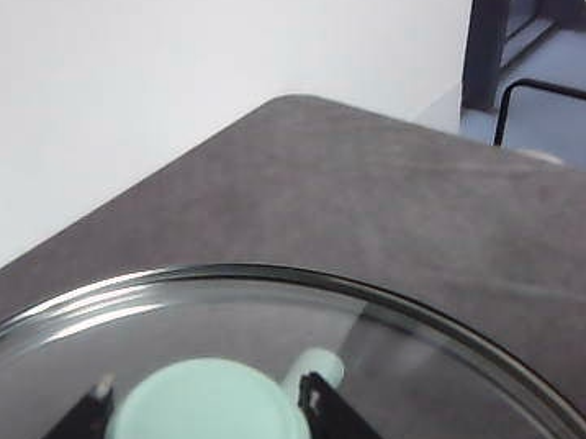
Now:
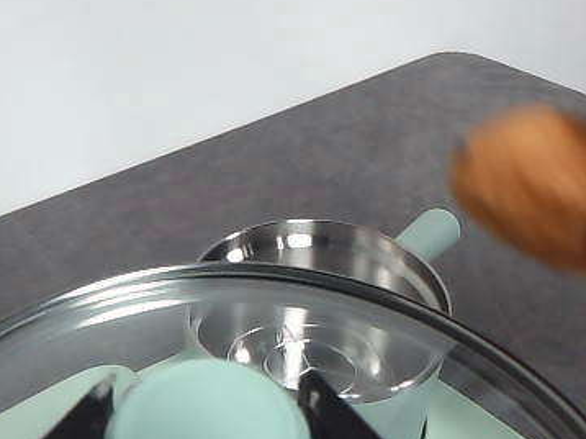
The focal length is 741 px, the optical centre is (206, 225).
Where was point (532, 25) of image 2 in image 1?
[361, 52]
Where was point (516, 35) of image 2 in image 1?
[347, 64]
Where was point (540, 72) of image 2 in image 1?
[375, 95]
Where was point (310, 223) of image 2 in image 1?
hidden
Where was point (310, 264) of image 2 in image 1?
out of view
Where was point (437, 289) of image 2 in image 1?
out of view
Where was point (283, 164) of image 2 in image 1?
[136, 261]
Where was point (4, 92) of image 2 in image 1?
out of view
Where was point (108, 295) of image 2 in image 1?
moved
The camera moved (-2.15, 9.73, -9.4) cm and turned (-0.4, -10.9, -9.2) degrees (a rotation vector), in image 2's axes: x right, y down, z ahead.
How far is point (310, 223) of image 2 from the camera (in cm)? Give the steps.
Same point in image 1: hidden, so can't triangulate
Depth by eye ≈ 50.2 cm
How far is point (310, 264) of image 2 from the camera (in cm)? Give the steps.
Same point in image 1: out of view, so can't triangulate
Depth by eye ≈ 50.6 cm
